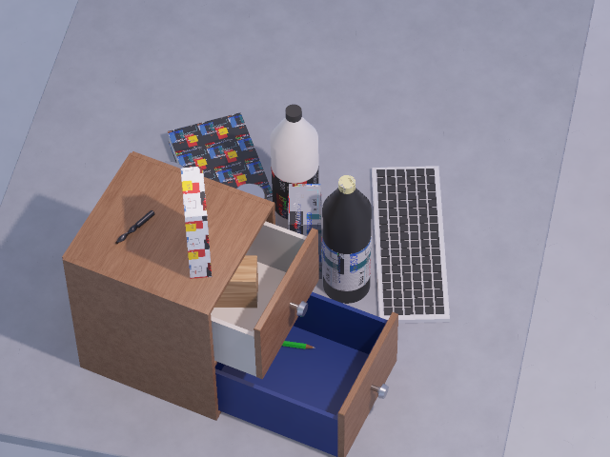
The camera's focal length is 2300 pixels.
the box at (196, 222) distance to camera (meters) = 3.77
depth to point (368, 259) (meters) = 4.19
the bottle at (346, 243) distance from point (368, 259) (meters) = 0.09
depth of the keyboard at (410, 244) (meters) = 4.33
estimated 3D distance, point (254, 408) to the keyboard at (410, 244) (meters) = 0.49
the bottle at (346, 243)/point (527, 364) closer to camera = bottle at (346, 243)
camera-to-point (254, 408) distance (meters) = 4.05
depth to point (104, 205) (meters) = 3.99
